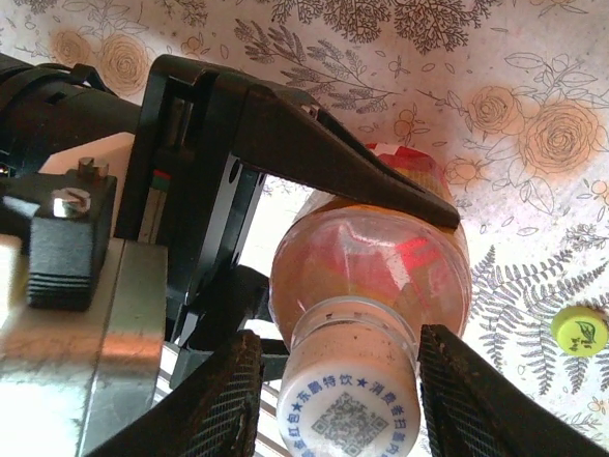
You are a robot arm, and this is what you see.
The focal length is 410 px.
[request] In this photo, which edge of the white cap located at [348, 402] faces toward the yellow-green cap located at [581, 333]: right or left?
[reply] right
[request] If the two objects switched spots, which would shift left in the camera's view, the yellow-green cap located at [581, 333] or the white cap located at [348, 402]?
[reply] the yellow-green cap
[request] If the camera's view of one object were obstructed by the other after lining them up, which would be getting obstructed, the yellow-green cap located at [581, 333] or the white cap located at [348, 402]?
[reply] the yellow-green cap
